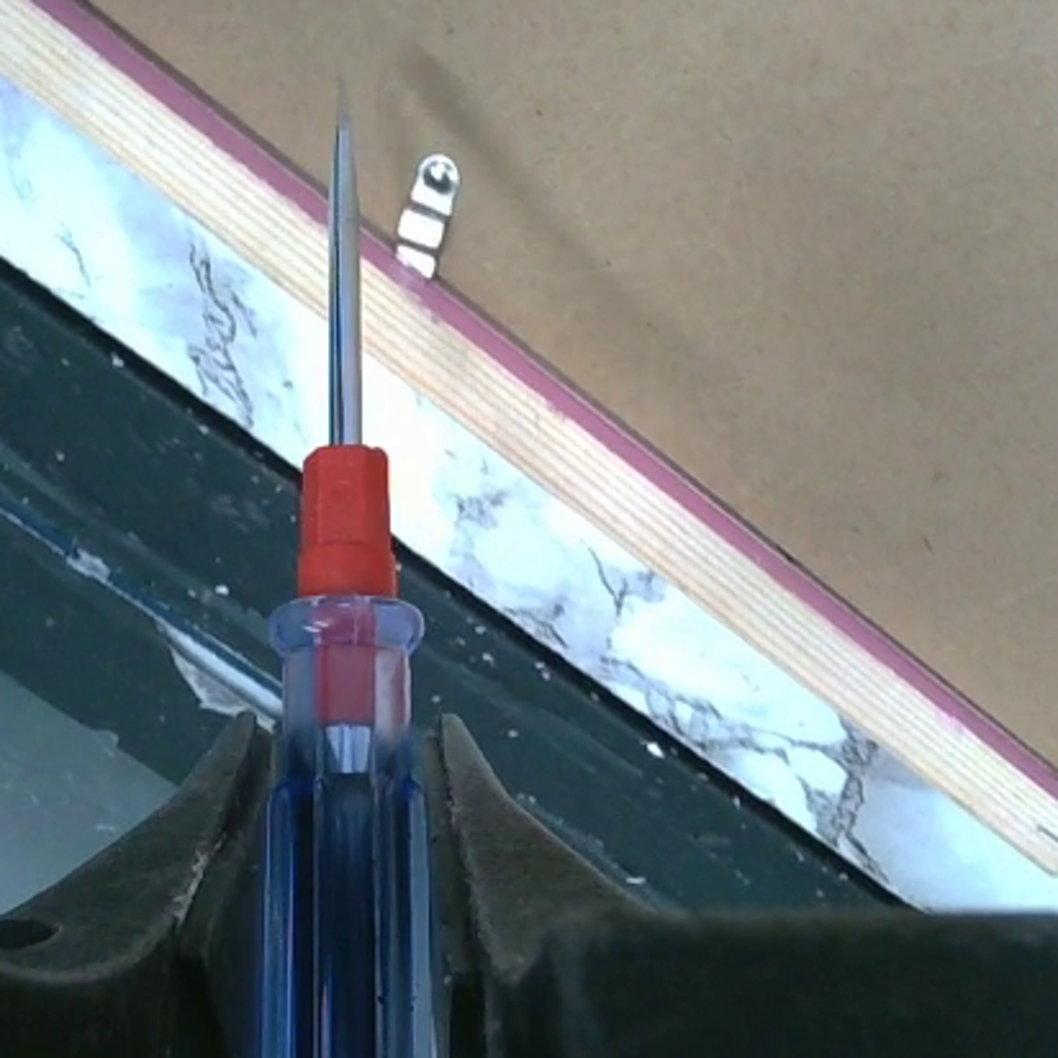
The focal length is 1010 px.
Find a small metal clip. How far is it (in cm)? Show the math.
Pixel: (419, 234)
Endpoints: (412, 268), (442, 154)
Size in pixels = √((442 - 412)² + (268 - 154)²) = 118 px
Real size ≈ 2.0 cm
Distance = focal length · real size / size in pixels = 1010 · 2.0 / 118 = 17.1 cm
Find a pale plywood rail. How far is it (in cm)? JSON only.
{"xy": [37, 42], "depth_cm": 17.5}
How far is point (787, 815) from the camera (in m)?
0.260
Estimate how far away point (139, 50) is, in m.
0.178
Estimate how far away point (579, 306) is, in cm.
18.2
